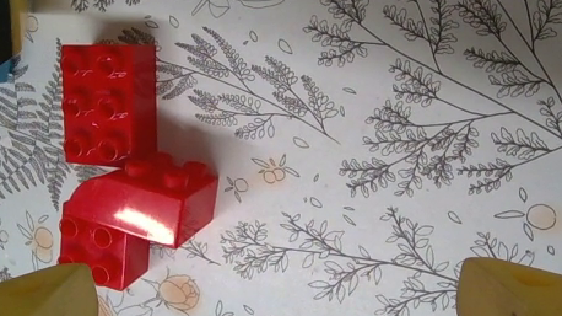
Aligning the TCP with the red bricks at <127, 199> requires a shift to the left.
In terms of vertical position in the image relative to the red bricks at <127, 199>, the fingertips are further down.
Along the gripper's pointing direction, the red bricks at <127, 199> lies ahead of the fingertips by 0.072 meters.
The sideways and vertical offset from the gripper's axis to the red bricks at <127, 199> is 0.053 meters to the left and 0.034 meters down.
